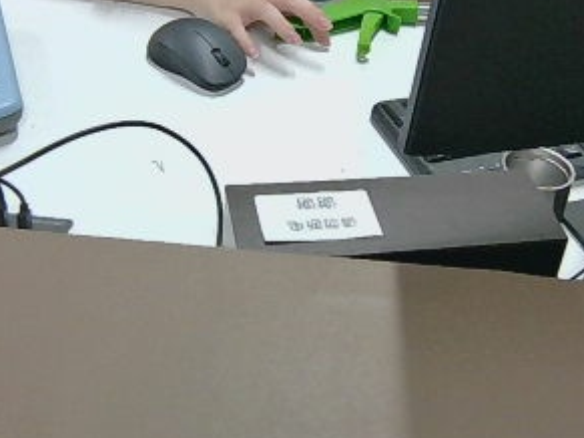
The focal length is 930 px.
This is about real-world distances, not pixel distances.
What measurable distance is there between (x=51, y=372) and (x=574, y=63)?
13.62 inches

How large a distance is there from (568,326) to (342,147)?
339mm

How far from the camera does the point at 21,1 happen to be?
37.88 inches

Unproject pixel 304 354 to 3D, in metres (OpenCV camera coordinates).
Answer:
(0.006, 0.069, 0.484)

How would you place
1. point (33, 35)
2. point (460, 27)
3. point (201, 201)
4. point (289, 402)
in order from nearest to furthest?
point (289, 402) → point (460, 27) → point (201, 201) → point (33, 35)

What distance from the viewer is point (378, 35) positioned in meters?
0.968

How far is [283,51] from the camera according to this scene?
0.928m

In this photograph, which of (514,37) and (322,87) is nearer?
(514,37)

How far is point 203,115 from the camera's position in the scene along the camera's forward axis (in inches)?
32.67

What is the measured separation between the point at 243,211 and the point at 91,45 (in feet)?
1.192

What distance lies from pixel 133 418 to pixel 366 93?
1.642ft

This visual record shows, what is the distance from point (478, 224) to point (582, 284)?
10.9 centimetres

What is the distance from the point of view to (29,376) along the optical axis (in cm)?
46.3

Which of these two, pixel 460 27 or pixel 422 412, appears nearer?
pixel 422 412

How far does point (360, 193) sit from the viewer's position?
25.57 inches

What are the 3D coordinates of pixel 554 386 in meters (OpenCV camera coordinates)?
(0.135, 0.086, 0.477)

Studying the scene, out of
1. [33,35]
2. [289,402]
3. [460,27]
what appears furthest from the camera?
[33,35]

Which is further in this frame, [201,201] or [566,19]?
[201,201]

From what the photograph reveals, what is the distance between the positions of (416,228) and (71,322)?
242 mm

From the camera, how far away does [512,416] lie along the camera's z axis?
0.461 metres

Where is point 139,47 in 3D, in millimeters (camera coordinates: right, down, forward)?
(-150, -169, 910)

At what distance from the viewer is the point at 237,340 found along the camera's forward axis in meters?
0.488

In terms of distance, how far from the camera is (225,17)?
905 millimetres
